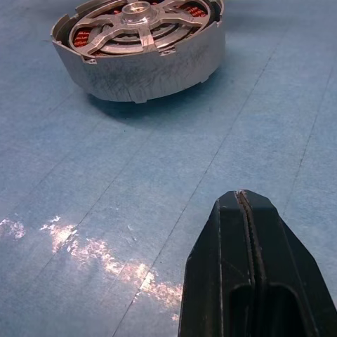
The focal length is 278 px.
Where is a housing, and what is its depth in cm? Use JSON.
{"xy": [139, 67], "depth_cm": 13.3}
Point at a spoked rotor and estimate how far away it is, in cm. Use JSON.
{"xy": [135, 17], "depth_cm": 15.3}
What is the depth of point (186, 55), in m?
0.137
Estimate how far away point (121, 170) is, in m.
0.135
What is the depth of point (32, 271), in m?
0.107
